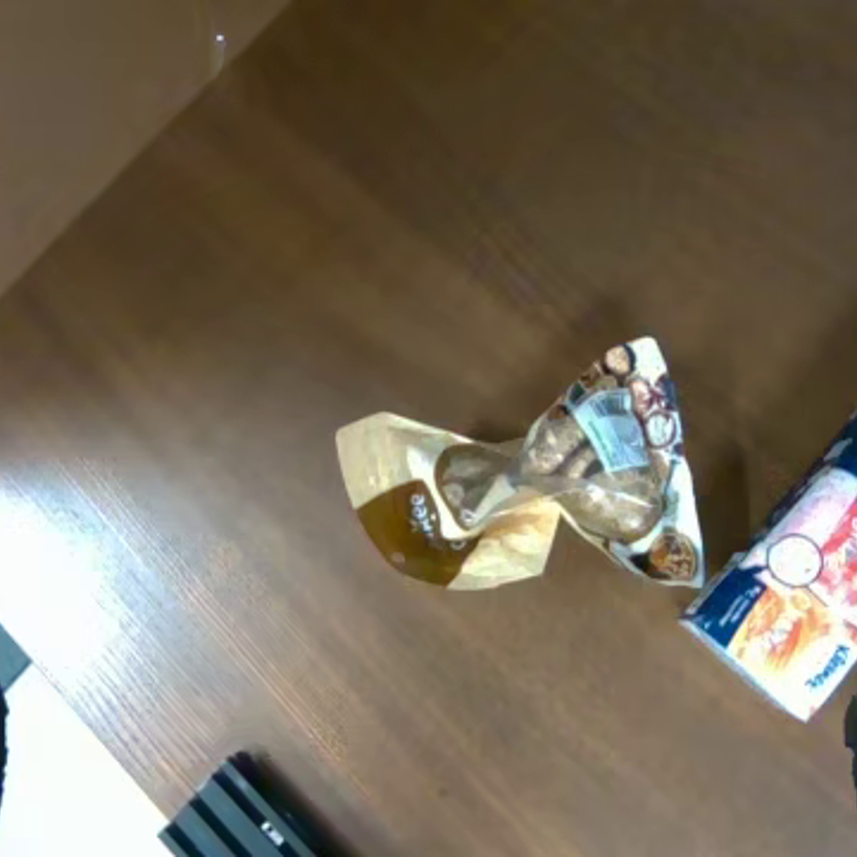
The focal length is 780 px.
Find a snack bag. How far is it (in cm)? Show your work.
Position in the image: (465, 501)
Endpoints: (362, 523), (684, 458)
Size in the image = sqrt((684 - 362)^2 + (523 - 458)^2) = 328 px
Actual size ≈ 18.7 cm
Depth = focal length * actual size / size in the image = 780 * 18.7 / 328 = 44.5 cm
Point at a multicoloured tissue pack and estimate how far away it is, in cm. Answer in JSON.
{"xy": [808, 593], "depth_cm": 39.7}
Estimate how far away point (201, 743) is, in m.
0.479
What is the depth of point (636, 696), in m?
0.453
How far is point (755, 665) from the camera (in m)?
0.397
